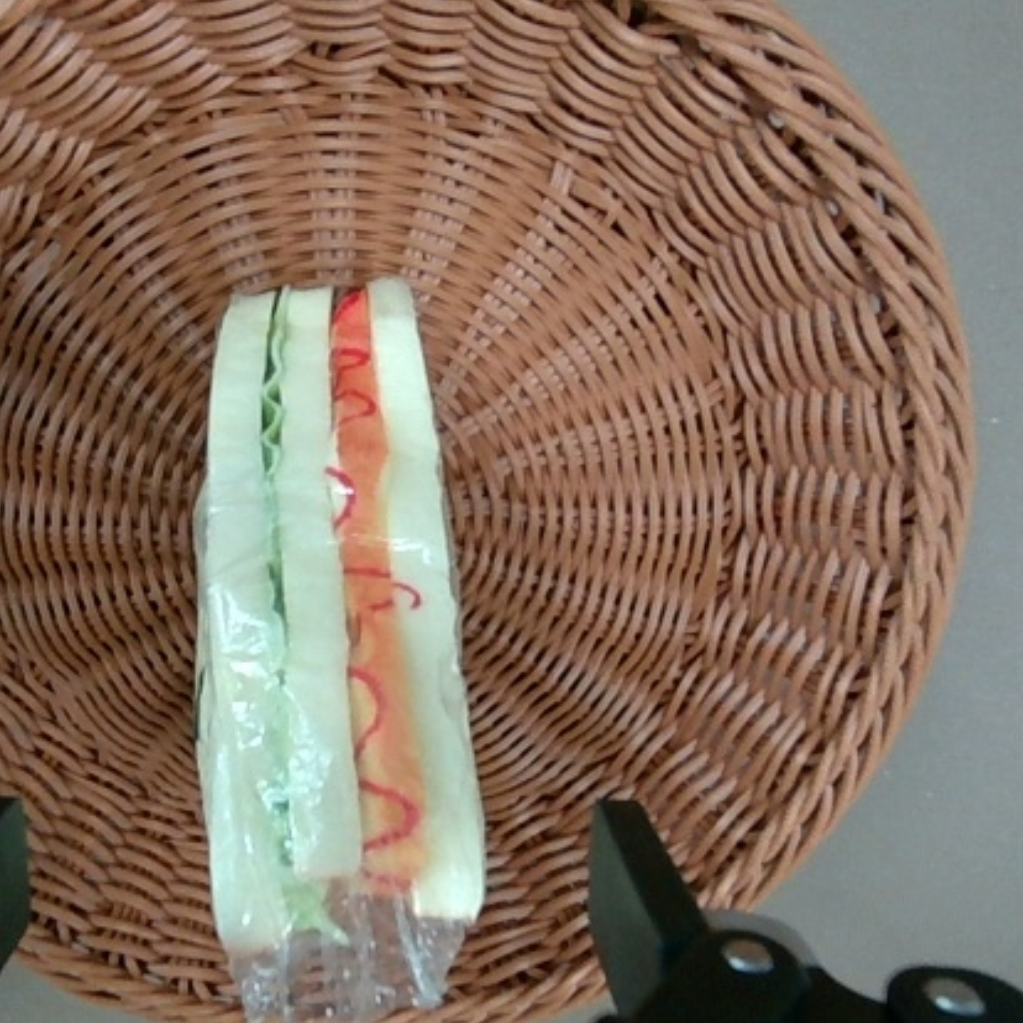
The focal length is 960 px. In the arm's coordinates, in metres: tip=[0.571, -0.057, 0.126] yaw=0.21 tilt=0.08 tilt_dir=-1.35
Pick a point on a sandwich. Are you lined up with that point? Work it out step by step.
Sandwich: at (327, 656)
Spot straight below the gripper: (317, 802)
Offset right in the picture ≈ 0.001 m
Offset up in the picture ≈ 0.018 m
Picture right, in the arm's axes = (cos(yaw), sin(yaw)) = (cos(0.21), sin(0.21)) = (0.978, 0.208)
Picture up, in the arm's axes = (-sin(yaw), cos(yaw)) = (-0.208, 0.978)
Move = offset right × picture right + offset up × picture up = 0.001 × (0.978, 0.208) + 0.018 × (-0.208, 0.978) = (-0.003, 0.018) m
New position = tip + move = (0.571, -0.057) + (-0.003, 0.018) = (0.568, -0.039) m
Distance to move = √((-0.003)² + 0.018²) = 0.018 m
Lined up (within 0.02 m)? 0.018 < 0.02, so yes
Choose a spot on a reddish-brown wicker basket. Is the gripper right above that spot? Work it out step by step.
Reddish-brown wicker basket: at (703, 374)
Spot straight below the gripper: (317, 802)
Offset right in the picture ≈ 0.099 m
Offset up in the picture ≈ 0.062 m
Picture right, in the arm's axes = (cos(yaw), sin(yaw)) = (cos(0.21), sin(0.21)) = (0.978, 0.208)
Picture up, in the arm's axes = (-sin(yaw), cos(yaw)) = (-0.208, 0.978)
Move = offset right × picture right + offset up × picture up = 0.099 × (0.978, 0.208) + 0.062 × (-0.208, 0.978) = (0.084, 0.081) m
New position = tip + move = (0.571, -0.057) + (0.084, 0.081) = (0.655, 0.024) m
Distance to move = √(0.084² + 0.081²) = 0.117 m
Lined up (within 0.02 m)? 0.117 ≥ 0.02, so no
